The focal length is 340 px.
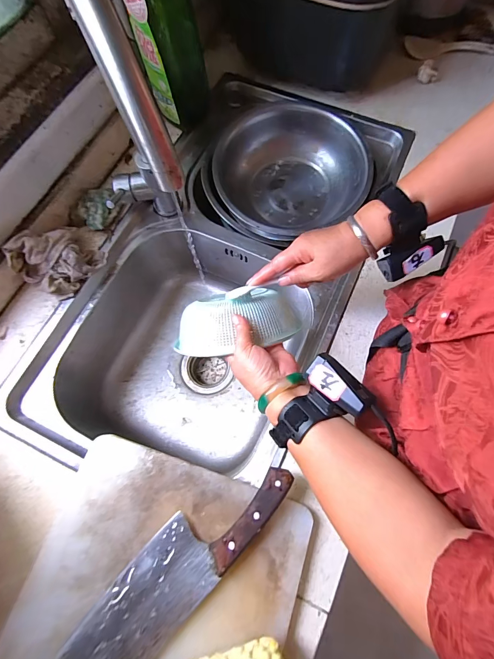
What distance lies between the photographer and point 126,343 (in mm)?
694

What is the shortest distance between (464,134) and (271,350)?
29.8 cm

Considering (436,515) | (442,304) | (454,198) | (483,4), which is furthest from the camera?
(483,4)

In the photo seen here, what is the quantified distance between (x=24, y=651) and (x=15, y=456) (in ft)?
0.679

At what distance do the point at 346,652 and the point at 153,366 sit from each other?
123.5 centimetres

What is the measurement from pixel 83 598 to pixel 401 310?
482mm

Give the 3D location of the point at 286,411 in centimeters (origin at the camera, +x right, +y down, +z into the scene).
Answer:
(4.2, 8.2, 33.8)

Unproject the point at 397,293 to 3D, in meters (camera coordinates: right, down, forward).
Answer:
(0.188, -0.045, 0.405)

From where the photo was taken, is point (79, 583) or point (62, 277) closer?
point (79, 583)

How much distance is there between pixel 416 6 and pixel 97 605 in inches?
41.93

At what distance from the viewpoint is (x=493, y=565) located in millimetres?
174

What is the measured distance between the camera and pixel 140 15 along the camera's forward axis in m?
0.462

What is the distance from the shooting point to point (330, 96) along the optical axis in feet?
2.076

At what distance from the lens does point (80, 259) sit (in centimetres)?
52.9

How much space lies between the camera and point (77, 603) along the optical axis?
0.390 metres

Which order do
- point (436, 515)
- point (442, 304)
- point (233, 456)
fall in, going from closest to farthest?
point (442, 304) < point (436, 515) < point (233, 456)

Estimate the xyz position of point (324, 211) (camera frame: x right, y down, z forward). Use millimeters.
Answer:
(156, -234, 646)

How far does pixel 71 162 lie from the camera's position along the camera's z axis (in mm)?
544

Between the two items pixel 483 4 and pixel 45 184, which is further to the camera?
pixel 483 4

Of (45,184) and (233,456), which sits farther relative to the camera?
(233,456)

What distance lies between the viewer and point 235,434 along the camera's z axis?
0.628 metres

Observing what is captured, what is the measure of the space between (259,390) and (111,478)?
226 millimetres

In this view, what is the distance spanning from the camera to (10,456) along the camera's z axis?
18.32 inches
